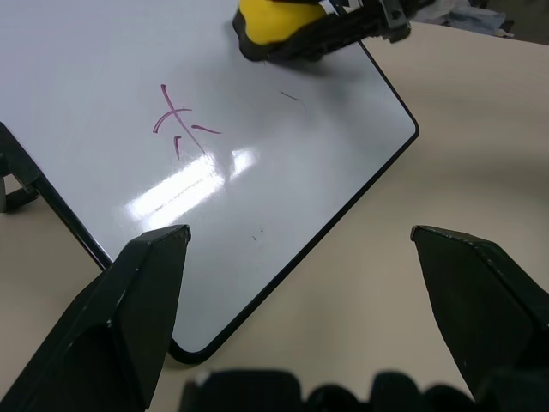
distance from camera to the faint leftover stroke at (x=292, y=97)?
23.7 centimeters

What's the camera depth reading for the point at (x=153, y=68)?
18.6 centimeters

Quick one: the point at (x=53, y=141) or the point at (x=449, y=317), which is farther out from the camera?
the point at (x=53, y=141)

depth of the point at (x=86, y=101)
16.1 centimeters

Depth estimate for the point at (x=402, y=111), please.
31.1 centimeters

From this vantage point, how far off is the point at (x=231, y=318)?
17.1 centimeters

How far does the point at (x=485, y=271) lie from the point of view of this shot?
6.9 centimeters

